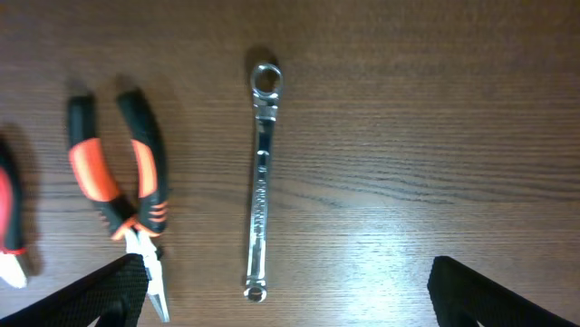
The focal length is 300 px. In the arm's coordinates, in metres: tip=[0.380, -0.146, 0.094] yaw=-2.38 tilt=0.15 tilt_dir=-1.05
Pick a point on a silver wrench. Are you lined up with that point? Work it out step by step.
Silver wrench: at (266, 98)
Where the gripper would land: (282, 171)
Gap right in the image ≈ -0.009 m
Gap up in the image ≈ 0.049 m
Image right, in the arm's axes = (cos(yaw), sin(yaw)) = (cos(-2.38), sin(-2.38)) = (-0.724, -0.690)
Image up, in the arm's axes = (-sin(yaw), cos(yaw)) = (0.690, -0.724)
Move = gap right × image right + gap up × image up = -0.009 × (-0.724, -0.690) + 0.049 × (0.690, -0.724) = (0.040, -0.029) m
New position = tip + move = (0.380, -0.146) + (0.040, -0.029) = (0.420, -0.175) m
Distance to move = √(0.040² + (-0.029)²) = 0.049 m
Lined up (within 0.02 m)? 0.049 ≥ 0.02, so no
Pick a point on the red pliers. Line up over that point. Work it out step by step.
Red pliers: at (136, 223)
Where the gripper would land: (282, 171)
Gap right in the image ≈ -0.094 m
Gap up in the image ≈ -0.031 m
Image right, in the arm's axes = (cos(yaw), sin(yaw)) = (cos(-2.38), sin(-2.38)) = (-0.724, -0.690)
Image up, in the arm's axes = (-sin(yaw), cos(yaw)) = (0.690, -0.724)
Move = gap right × image right + gap up × image up = -0.094 × (-0.724, -0.690) + (-0.031) × (0.690, -0.724) = (0.047, 0.087) m
New position = tip + move = (0.380, -0.146) + (0.047, 0.087) = (0.427, -0.059) m
Distance to move = √(0.047² + 0.087²) = 0.099 m
Lined up already (within 0.02 m)? 0.099 ≥ 0.02, so no
